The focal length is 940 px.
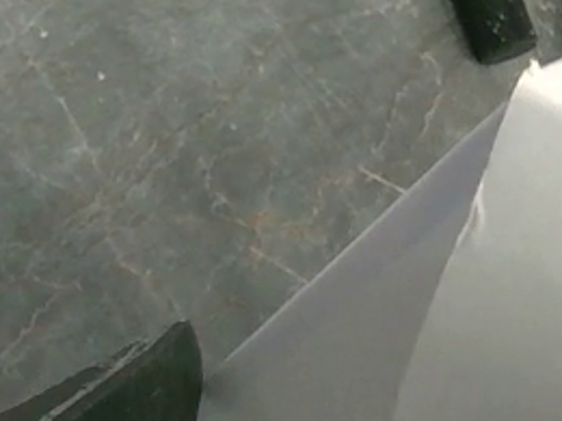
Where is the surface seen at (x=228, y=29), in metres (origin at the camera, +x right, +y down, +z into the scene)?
(-0.022, -0.085, 0.454)

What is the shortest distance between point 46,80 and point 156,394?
272 mm

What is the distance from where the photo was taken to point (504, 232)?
0.102 m

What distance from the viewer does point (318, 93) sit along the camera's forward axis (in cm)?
47.8

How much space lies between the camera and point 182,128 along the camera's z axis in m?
0.417

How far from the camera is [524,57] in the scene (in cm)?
61.4

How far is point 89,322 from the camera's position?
14.11 inches

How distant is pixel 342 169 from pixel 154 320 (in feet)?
0.451

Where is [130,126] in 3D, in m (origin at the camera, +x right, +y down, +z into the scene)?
(-0.058, -0.034, 0.400)

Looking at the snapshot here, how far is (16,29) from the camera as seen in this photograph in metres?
0.385

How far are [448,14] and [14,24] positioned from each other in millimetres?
283

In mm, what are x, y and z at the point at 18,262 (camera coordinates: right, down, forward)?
(-88, 18, 351)

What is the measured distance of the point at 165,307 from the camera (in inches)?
14.96

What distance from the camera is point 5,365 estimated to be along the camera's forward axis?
334 mm

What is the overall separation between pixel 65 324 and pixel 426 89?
266 mm

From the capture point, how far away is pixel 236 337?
1.290ft
